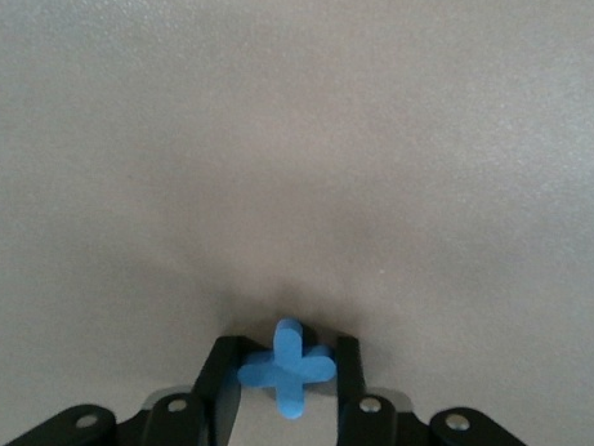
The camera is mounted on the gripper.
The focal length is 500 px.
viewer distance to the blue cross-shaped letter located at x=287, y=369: 15.0 cm
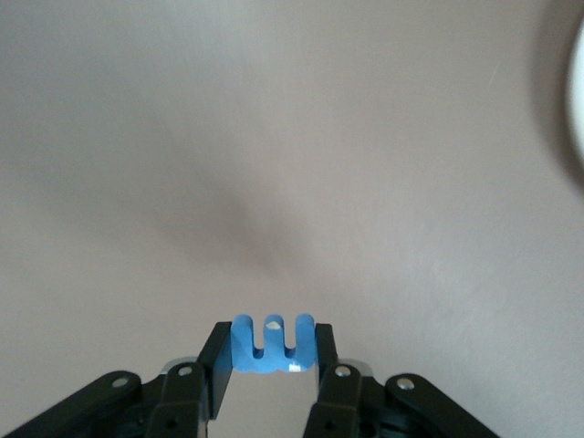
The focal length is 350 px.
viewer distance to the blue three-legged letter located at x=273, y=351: 15.0 cm
